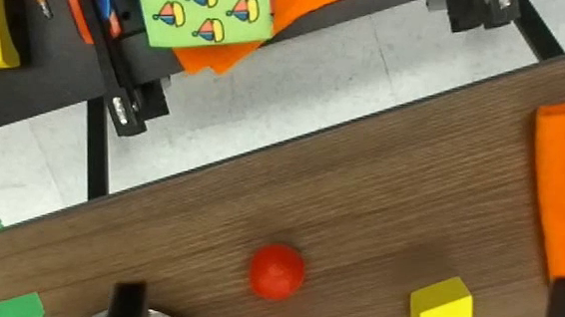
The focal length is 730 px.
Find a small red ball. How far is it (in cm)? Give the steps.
Position in the image: (275, 263)
Edges: (277, 244), (277, 299)
Apparent span = 299 - 244 = 55 px
Actual span ≈ 4.2 cm
Depth = focal length * actual span / apparent span = 730 * 4.2 / 55 = 55.7 cm
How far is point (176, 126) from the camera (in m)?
1.252
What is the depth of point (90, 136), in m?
1.122
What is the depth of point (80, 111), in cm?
126.5
